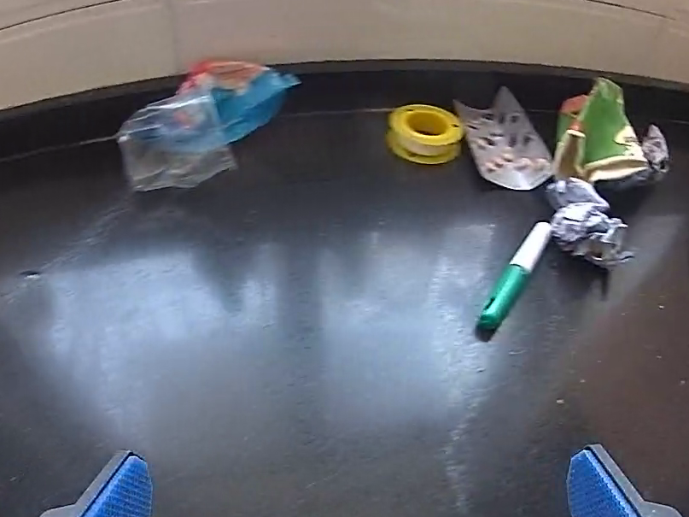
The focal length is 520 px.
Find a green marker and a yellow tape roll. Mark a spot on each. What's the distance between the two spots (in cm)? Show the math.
Green marker: pixel (514, 285), depth ≈ 30.0 cm
Yellow tape roll: pixel (422, 132), depth ≈ 40.1 cm
Difference across the image ≈ 13.3 cm
Depth difference = 40.1 − 30.0 = 10.1 cm
Distance = √(difference across the image² + depth difference²) = √(13.3² + 10.1²) = 16.7 cm
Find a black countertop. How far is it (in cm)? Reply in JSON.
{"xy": [266, 367], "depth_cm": 27.3}
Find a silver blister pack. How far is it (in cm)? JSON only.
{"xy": [505, 143], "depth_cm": 40.6}
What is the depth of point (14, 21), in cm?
29.5
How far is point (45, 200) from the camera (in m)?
0.343
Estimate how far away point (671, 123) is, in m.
0.471
